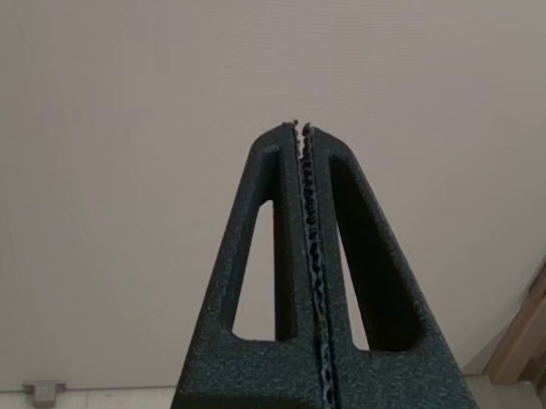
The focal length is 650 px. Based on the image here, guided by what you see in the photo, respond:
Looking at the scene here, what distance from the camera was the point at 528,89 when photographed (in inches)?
22.69

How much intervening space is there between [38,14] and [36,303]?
364mm

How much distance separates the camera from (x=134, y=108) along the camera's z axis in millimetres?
543

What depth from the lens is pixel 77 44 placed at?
19.47 inches

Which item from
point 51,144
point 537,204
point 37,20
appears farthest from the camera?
point 537,204

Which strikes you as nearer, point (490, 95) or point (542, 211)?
point (490, 95)

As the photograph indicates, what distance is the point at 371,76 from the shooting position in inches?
21.56

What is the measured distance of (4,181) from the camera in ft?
1.912

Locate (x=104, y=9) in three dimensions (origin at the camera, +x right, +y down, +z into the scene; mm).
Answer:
(-128, -148, 475)

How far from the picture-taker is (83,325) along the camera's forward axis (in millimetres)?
753

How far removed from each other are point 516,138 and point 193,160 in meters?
0.304

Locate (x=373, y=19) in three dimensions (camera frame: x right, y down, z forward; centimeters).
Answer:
(7.9, -14.7, 50.9)

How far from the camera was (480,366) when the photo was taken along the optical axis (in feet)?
3.029

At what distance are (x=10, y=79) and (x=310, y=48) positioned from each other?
24.5 centimetres

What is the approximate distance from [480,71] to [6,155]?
1.380 ft

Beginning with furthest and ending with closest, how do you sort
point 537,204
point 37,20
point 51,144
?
1. point 537,204
2. point 51,144
3. point 37,20

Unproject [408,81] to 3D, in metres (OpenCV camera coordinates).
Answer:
(0.116, -0.106, 0.557)

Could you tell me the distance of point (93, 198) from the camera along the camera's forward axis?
2.008 feet

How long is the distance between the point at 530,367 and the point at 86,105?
0.705m

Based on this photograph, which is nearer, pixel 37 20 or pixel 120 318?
pixel 37 20

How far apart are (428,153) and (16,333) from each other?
511 millimetres

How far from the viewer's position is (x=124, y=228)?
64.7 cm
